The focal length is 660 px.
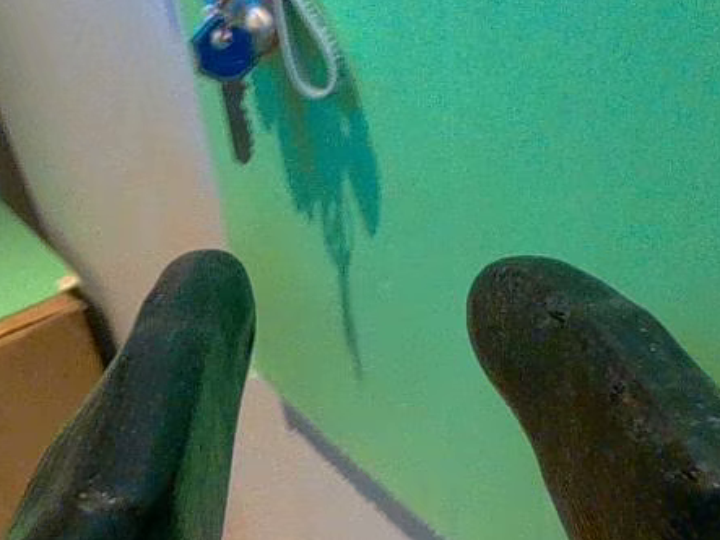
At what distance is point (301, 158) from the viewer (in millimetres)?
257

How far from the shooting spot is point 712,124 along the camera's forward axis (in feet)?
0.44

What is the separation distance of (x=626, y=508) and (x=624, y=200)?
0.335 ft

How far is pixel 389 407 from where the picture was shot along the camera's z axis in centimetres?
28.2

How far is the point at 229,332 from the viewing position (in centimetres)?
8.5

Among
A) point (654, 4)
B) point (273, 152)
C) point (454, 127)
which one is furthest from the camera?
point (273, 152)

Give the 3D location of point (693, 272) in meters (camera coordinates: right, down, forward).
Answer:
(0.074, 0.000, 0.149)

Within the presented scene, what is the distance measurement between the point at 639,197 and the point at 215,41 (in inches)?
5.42

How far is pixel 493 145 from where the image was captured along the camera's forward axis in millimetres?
179

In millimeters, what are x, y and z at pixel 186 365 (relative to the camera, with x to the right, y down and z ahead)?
(-19, 10, 69)

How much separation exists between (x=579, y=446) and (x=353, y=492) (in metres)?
0.33

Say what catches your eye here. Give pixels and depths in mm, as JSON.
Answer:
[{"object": "blue tag", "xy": [223, 49], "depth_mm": 209}]

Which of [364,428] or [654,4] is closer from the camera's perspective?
[654,4]

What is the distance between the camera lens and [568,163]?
0.535 feet

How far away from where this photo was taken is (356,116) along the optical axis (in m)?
0.22

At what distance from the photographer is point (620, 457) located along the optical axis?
6.8 cm

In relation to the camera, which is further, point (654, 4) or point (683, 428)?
point (654, 4)

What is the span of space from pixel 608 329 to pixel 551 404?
13 millimetres
